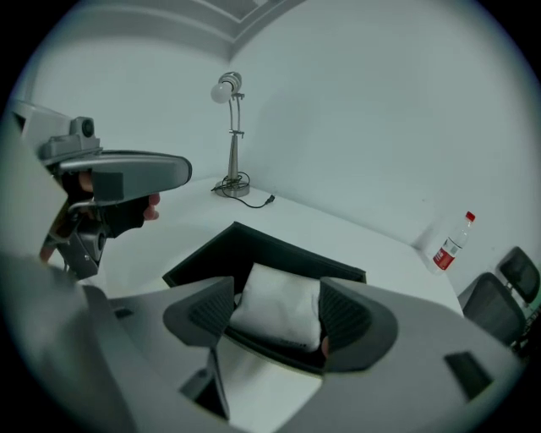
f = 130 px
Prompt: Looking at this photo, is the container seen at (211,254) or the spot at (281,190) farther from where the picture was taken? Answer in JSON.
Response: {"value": "spot at (281,190)"}

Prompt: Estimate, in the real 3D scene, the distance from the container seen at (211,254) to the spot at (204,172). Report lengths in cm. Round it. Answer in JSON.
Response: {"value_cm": 67}

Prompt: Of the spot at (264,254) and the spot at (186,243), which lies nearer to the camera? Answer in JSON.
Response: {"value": "spot at (264,254)"}

